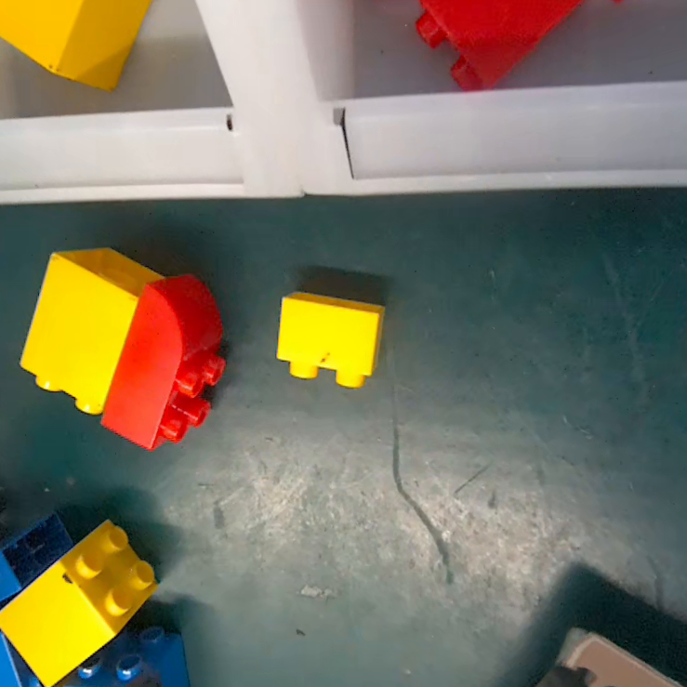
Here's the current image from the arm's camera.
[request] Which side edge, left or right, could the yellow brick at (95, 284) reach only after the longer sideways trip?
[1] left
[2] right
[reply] [2]
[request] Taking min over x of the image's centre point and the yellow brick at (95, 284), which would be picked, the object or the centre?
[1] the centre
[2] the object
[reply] [2]
